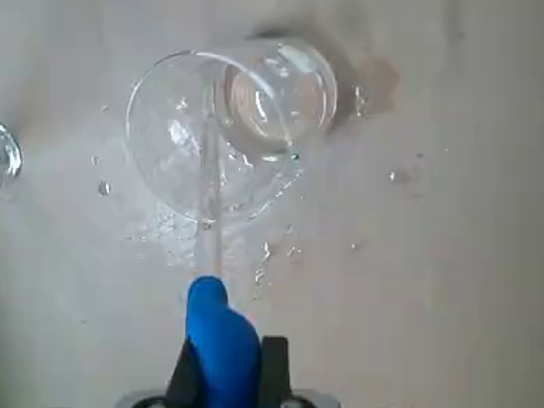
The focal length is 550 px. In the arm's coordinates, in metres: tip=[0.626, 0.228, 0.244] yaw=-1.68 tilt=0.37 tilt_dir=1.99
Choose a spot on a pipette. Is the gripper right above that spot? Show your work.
Pipette: pixel (216, 316)
Spot straight below the gripper: (370, 149)
Error right in the picture ≈ 0.000 m
Error up in the picture ≈ 0.022 m, ignoring height (the point only appears below the landing spot because of the viewpoint)
Picture right, in the arm's axes = (cos(yaw), sin(yaw)) = (cos(-1.68), sin(-1.68)) = (-0.109, -0.994)
Picture up, in the arm's axes = (-sin(yaw), cos(yaw)) = (0.994, -0.109)
Move = error right × picture right + error up × picture up = 0.000 × (-0.109, -0.994) + 0.022 × (0.994, -0.109) = (0.022, -0.002) m
New position = tip + move = (0.626, 0.228) + (0.022, -0.002) = (0.648, 0.226) m
Length of the move = √(0.022² + (-0.002)²) = 0.022 m
Lined up (within 0.02 m)? 0.022 ≥ 0.02, so no
